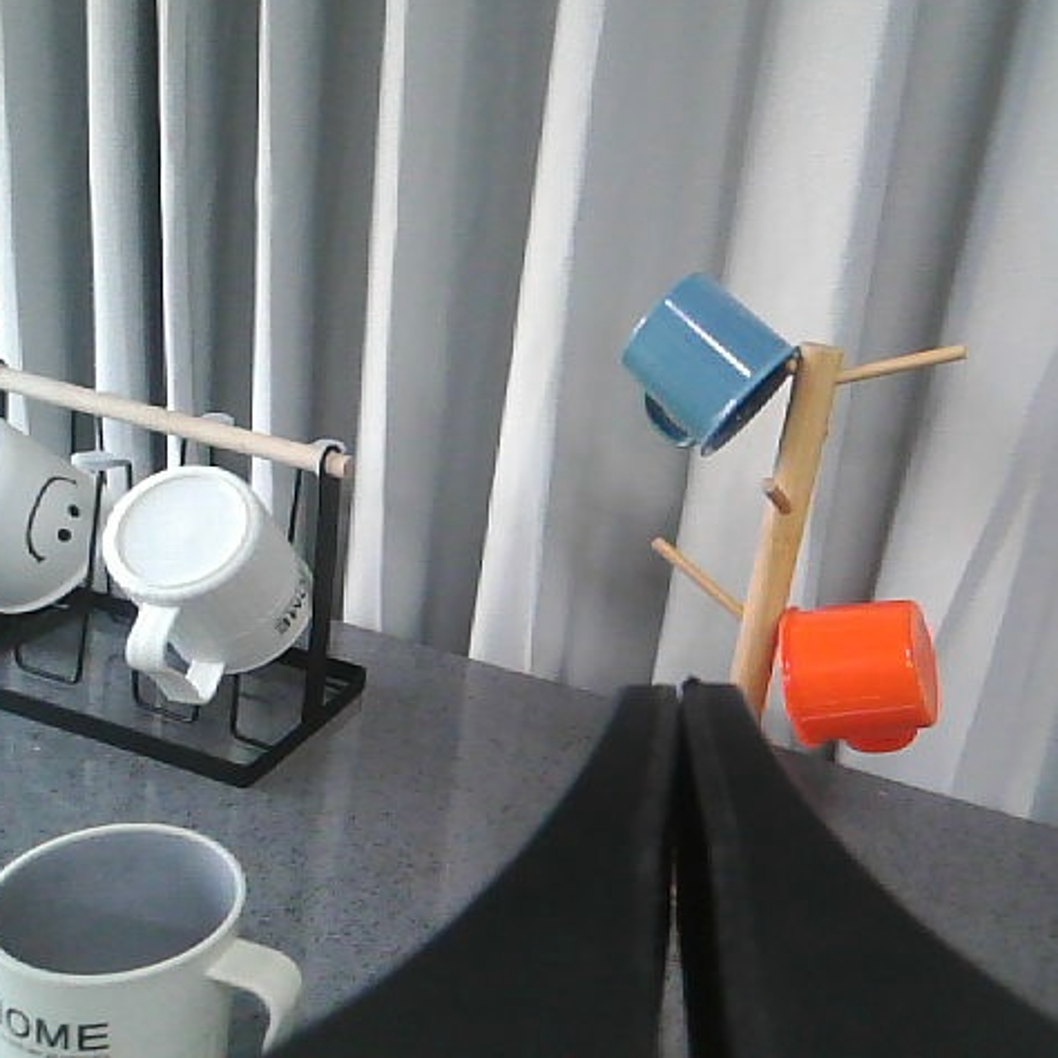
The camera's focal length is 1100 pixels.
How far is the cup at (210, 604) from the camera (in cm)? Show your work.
Physical size: about 11.4 cm
Endpoints: (134, 490), (253, 668)
Apparent size = sqrt((253 - 134)^2 + (668 - 490)^2) = 214 px
Depth = focal length * physical size / apparent size = 1100 * 11.4 / 214 = 58.6 cm
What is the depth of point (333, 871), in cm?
55.5
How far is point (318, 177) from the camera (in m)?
0.730
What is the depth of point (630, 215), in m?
0.691
